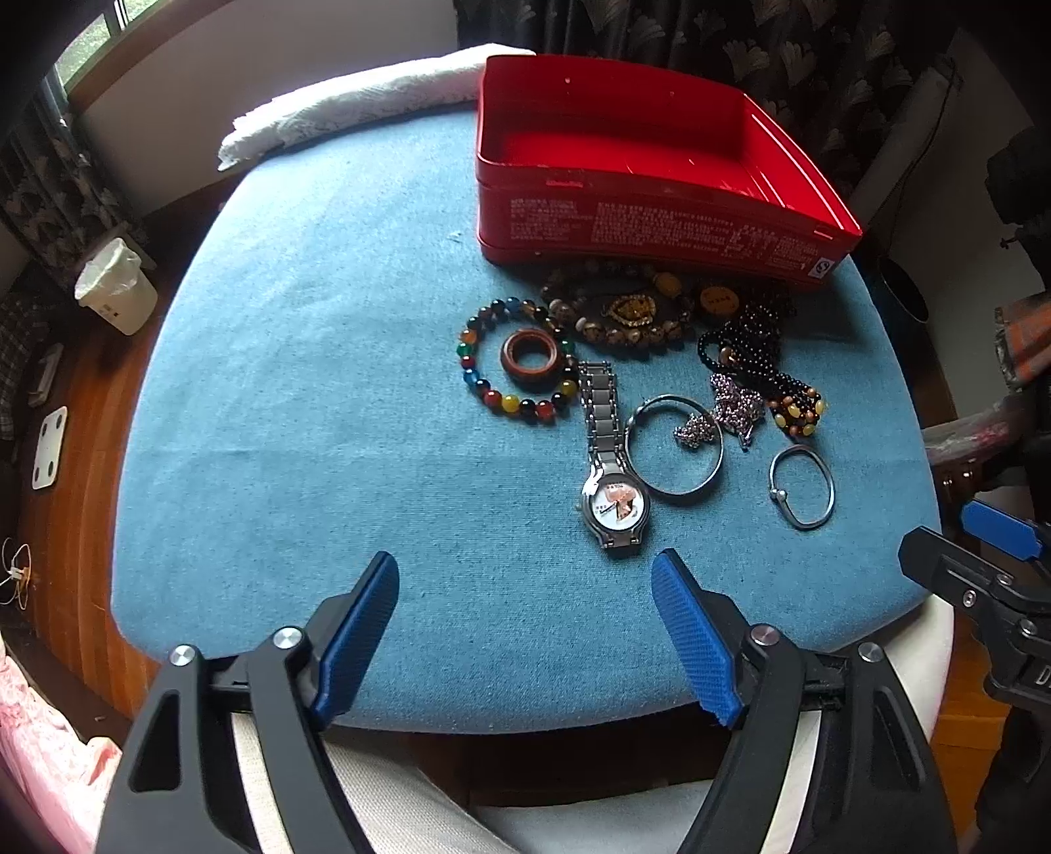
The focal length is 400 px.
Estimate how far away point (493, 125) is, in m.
0.274
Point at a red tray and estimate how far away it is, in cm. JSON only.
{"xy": [596, 155], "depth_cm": 26.4}
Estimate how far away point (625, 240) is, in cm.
19.7
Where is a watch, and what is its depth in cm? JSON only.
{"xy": [615, 505], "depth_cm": 16.5}
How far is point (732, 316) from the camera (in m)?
0.206
